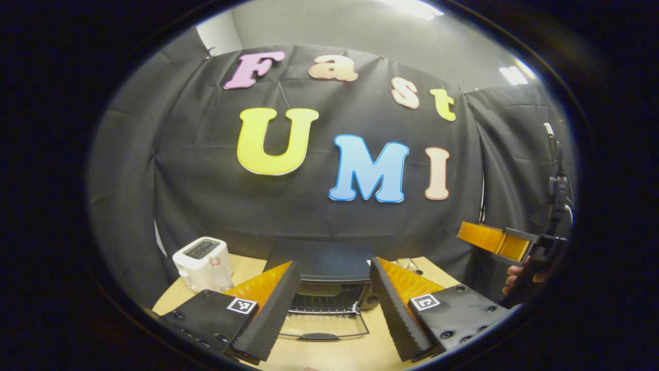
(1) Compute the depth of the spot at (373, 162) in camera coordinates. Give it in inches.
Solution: About 27.3in.
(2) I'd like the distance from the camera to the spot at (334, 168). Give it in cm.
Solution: It's roughly 66.9cm from the lens.
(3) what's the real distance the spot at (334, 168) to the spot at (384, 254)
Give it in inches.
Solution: Roughly 21.3in in a straight line.
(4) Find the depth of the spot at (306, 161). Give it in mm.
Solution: It's roughly 652mm from the lens.
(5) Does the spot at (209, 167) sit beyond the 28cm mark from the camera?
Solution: Yep.
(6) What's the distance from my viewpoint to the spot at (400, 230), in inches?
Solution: About 28.6in.
